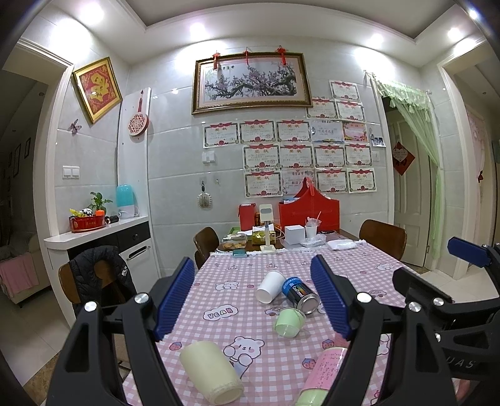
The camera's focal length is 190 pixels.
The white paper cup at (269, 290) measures 6 cm across.
